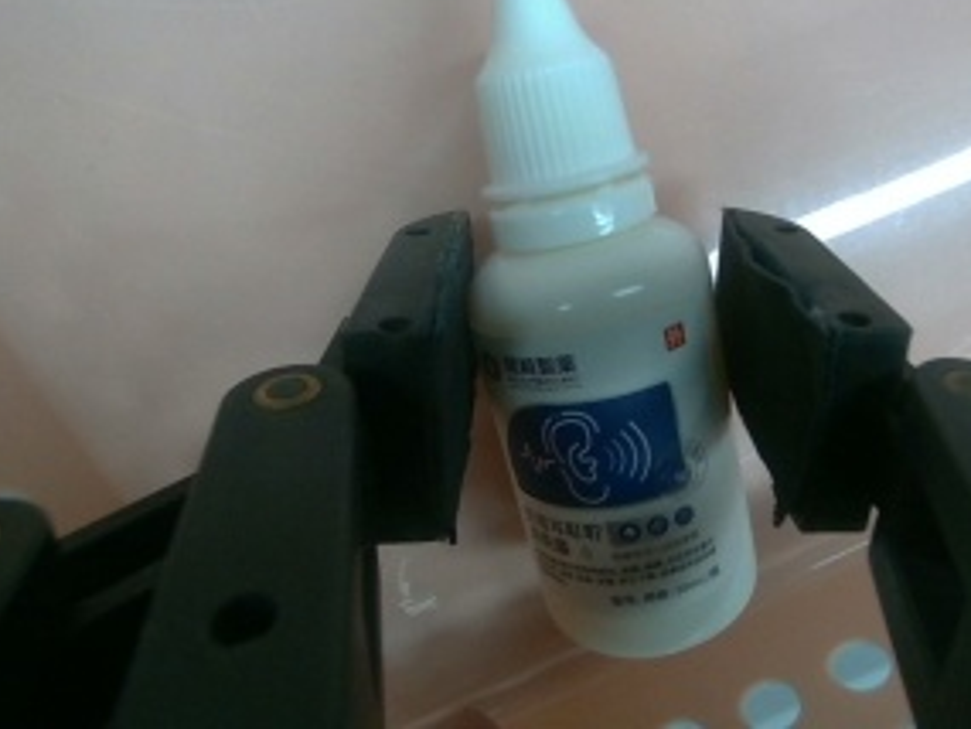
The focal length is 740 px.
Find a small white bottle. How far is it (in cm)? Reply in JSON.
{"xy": [591, 284], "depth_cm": 8.3}
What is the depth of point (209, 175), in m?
0.100
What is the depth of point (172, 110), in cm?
9.7
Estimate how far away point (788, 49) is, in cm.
10.5
